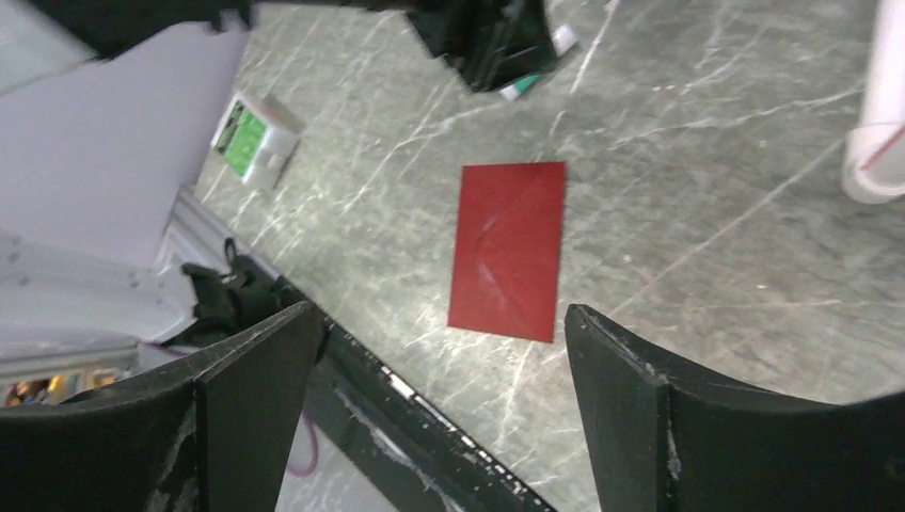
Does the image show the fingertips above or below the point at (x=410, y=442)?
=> Above.
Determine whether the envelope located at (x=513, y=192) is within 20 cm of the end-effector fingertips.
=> No.
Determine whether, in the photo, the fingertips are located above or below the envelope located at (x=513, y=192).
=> Below.
